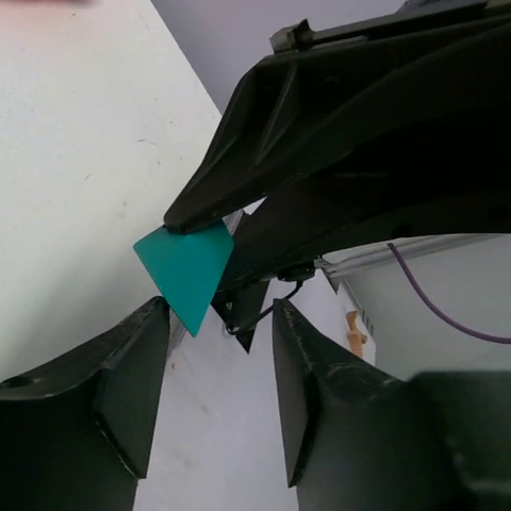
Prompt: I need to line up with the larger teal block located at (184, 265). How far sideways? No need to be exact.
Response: Approximately 0.01 m to the left.

